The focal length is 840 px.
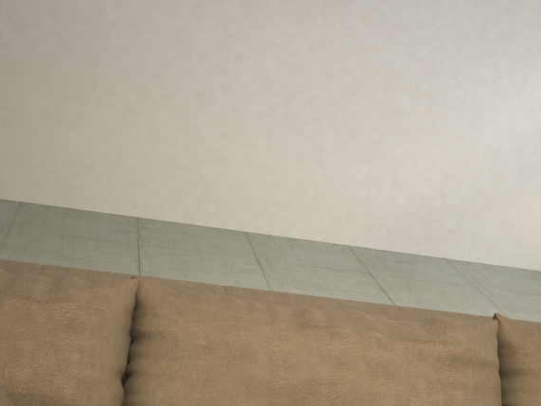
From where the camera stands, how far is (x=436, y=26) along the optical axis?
4432 mm

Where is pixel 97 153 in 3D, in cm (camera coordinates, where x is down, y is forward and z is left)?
(-25, 433, 88)

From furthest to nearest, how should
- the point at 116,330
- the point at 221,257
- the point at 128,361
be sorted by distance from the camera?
the point at 221,257, the point at 128,361, the point at 116,330

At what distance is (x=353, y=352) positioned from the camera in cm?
166

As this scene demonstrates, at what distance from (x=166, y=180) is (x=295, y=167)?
27.1 inches

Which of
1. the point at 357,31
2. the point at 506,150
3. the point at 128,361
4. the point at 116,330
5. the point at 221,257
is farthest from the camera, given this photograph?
the point at 506,150

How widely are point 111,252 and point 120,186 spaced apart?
63 centimetres

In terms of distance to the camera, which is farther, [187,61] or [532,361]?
[187,61]

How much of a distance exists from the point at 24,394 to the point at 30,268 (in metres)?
0.33

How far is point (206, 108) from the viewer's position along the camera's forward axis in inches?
171

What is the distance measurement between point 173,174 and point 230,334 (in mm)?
2853

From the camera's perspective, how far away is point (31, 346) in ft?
5.01

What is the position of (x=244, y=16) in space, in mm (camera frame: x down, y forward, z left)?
(-958, 4254, 134)

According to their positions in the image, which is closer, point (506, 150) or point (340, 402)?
point (340, 402)

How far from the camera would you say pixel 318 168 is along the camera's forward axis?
4540 millimetres

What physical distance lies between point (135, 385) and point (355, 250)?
3.10m

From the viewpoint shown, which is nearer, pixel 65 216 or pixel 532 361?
pixel 532 361

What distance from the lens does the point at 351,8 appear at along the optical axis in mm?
4329

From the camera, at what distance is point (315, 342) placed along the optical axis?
1.65 metres

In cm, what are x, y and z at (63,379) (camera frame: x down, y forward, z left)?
(31, 153, 36)

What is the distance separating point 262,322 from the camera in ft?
5.46

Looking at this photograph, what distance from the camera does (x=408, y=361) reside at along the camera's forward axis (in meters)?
1.68

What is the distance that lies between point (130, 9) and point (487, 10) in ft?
6.27
